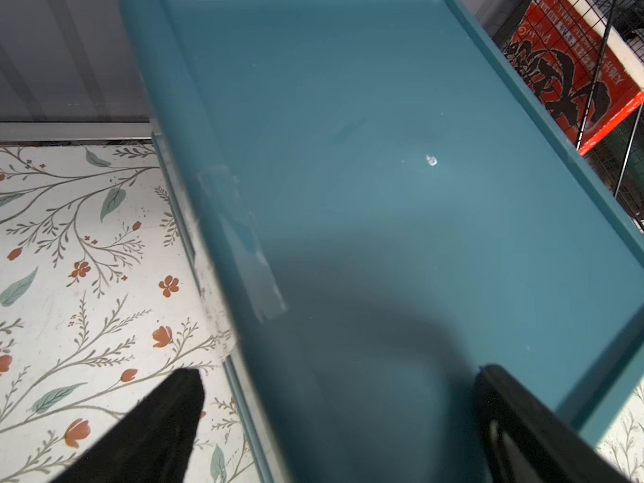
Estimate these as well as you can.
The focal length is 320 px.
Viewed through the wrist-mounted camera, the red book located at (556, 41) is displaced vertically from the gripper's boresight by 8.2cm up.
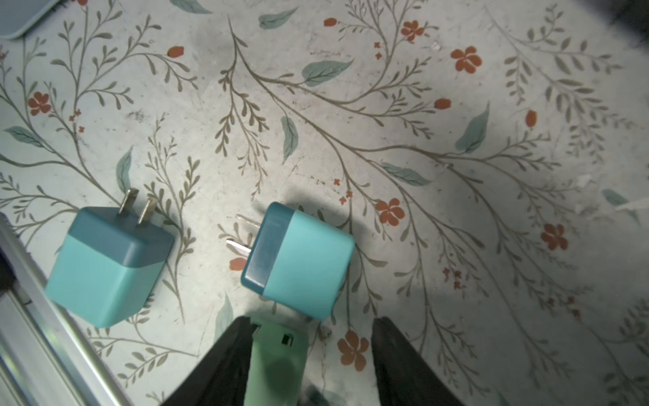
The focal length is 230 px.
Viewed through the wrist-mounted camera, the teal plug located at (113, 252) is displaced vertically from the gripper's boresight by 1.8cm up.
